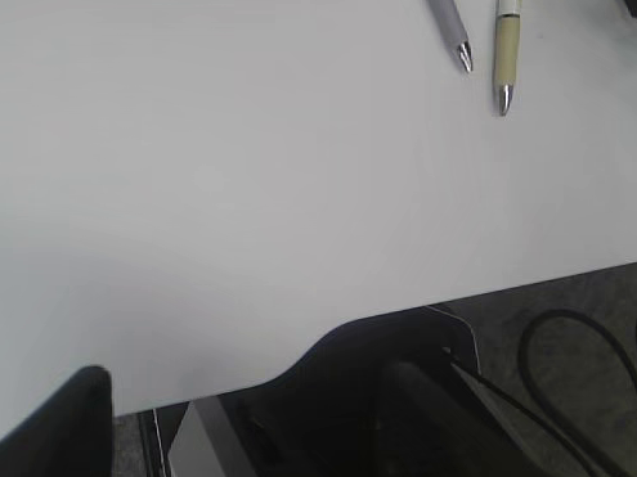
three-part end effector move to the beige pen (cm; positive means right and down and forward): (+14.7, -5.1, +27.0)
